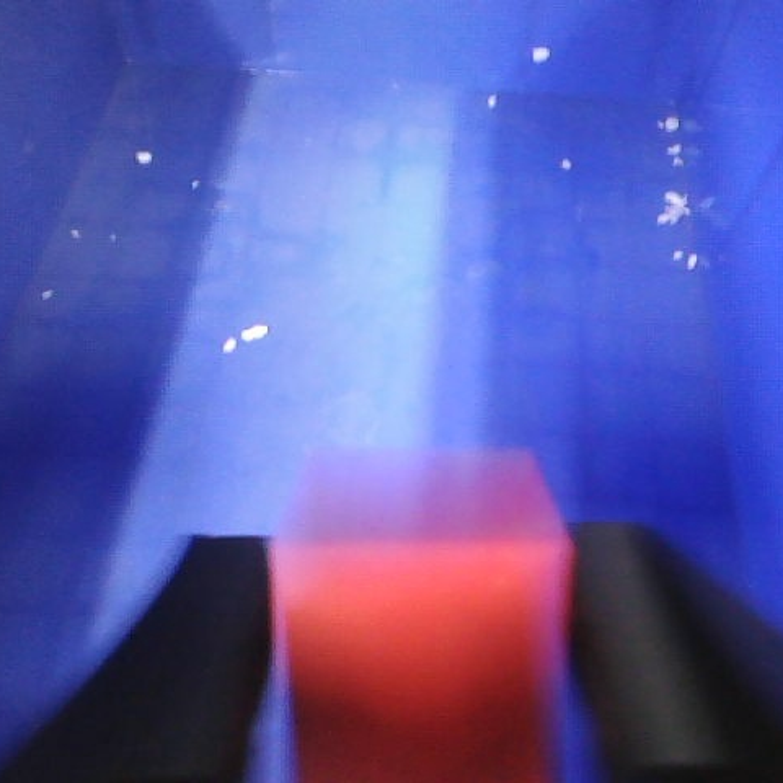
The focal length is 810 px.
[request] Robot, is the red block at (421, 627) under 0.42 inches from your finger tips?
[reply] nope
